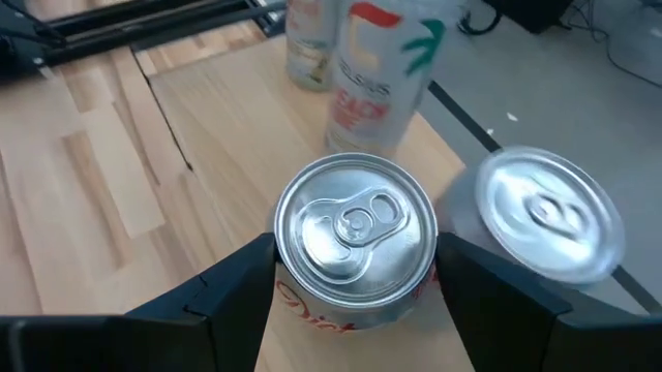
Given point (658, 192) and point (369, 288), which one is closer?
point (369, 288)

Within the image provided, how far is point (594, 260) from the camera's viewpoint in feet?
0.38

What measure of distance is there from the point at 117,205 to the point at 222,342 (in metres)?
0.40

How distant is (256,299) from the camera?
8.4cm

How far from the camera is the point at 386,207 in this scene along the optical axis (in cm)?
11.5

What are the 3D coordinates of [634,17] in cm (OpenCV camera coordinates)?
(201.7, -113.0, 220.7)

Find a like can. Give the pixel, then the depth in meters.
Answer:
(543, 211), 0.125 meters

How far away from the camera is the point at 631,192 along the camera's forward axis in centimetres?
154.3

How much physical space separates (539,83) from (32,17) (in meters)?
2.11

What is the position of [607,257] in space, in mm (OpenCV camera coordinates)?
(97, 24, 116)

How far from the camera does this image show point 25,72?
44.8 cm

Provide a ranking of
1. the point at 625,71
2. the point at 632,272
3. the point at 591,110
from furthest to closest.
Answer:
the point at 625,71 → the point at 591,110 → the point at 632,272

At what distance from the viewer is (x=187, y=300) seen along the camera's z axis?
0.210 ft

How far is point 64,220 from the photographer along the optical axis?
1.231 feet

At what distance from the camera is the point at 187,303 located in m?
0.06

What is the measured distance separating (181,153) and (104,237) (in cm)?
13.1

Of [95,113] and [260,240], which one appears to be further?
[95,113]

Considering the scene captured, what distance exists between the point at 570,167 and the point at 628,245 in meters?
1.74
